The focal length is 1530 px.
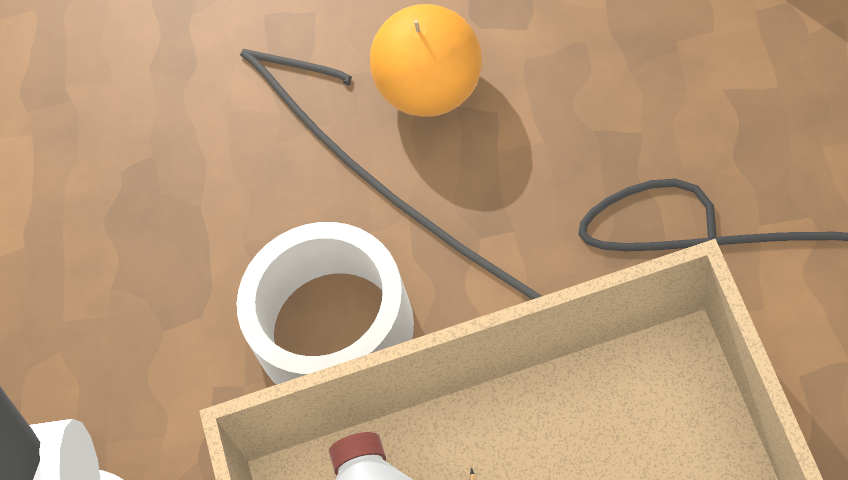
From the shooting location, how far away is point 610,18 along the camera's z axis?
1.01m

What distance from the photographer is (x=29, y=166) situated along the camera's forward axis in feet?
3.35

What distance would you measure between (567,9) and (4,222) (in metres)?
0.40

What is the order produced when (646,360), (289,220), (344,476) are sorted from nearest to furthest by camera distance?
(344,476)
(646,360)
(289,220)

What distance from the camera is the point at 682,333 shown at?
0.90 meters

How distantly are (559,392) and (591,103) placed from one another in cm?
20.1

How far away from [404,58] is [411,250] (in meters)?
0.12

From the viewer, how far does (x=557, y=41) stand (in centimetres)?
100.7

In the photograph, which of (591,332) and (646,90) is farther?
(646,90)

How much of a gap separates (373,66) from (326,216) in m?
0.10

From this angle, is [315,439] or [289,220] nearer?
[315,439]

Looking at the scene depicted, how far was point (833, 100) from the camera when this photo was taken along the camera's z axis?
0.96 m

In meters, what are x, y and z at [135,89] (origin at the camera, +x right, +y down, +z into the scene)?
(-0.196, -0.102, 1.038)

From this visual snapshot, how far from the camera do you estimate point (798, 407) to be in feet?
2.85

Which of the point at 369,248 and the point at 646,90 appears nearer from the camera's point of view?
the point at 369,248

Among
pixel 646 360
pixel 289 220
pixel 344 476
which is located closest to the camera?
pixel 344 476

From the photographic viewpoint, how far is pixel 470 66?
953 millimetres

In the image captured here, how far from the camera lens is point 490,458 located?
2.883 feet

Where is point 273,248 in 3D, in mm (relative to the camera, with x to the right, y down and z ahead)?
(-90, 5, 911)

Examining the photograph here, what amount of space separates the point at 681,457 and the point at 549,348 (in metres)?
0.10

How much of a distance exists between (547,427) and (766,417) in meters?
0.13

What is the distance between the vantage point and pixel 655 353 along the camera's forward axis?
89.4cm

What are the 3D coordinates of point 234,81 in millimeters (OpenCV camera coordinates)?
(-128, -107, 1029)
